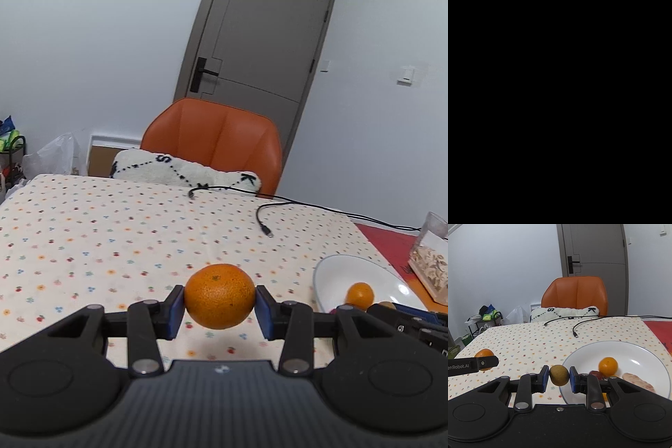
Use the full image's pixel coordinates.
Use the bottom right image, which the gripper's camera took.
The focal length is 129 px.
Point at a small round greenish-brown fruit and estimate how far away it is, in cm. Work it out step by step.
Location: (559, 375)
Endpoints: (556, 364), (562, 385)
Size in pixels = sqrt((562 - 556)^2 + (385 - 364)^2) = 22 px
Actual size ≈ 2.3 cm
Depth = focal length * actual size / size in pixels = 129 * 2.3 / 22 = 13.5 cm
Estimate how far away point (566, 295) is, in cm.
88.1
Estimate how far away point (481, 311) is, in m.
1.694
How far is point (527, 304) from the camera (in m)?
1.755
